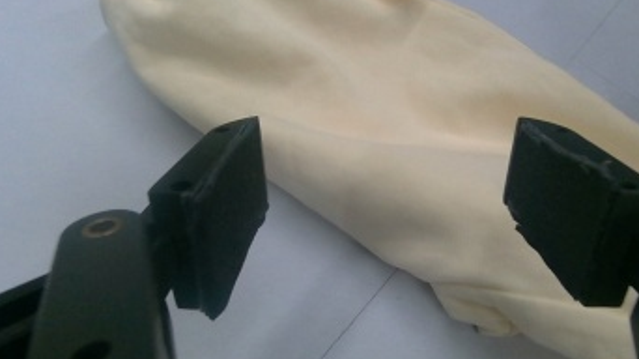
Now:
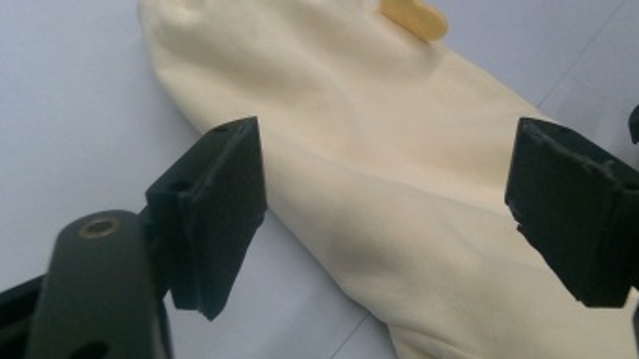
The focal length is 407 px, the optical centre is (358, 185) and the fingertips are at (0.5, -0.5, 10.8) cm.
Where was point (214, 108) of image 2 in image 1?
[206, 102]
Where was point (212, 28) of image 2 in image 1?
[189, 15]
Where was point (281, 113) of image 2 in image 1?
[277, 94]
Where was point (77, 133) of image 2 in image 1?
[62, 134]
